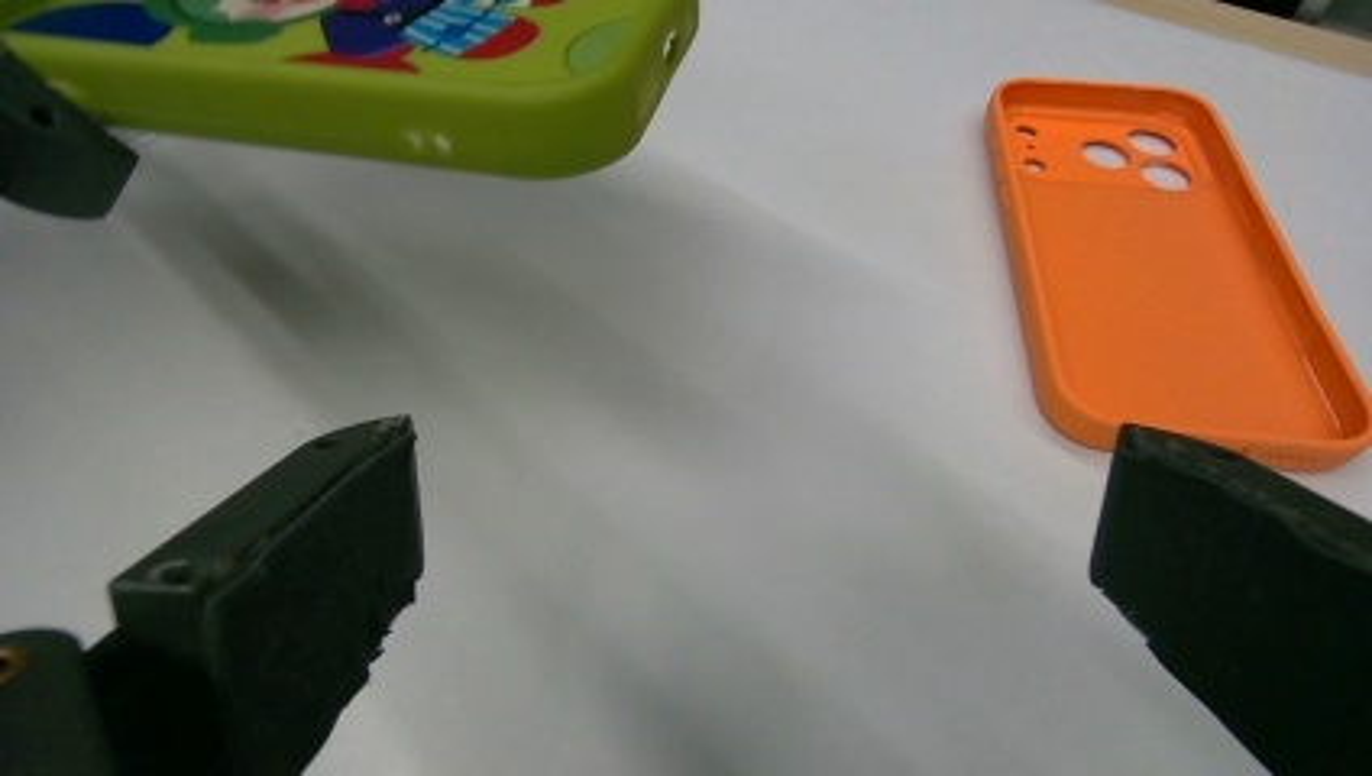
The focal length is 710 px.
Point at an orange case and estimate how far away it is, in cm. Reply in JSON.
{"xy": [1160, 269], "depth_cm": 20.7}
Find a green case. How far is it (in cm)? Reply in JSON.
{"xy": [373, 75], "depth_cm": 10.8}
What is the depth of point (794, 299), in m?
0.204
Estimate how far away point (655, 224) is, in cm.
22.6
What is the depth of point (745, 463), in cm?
17.0
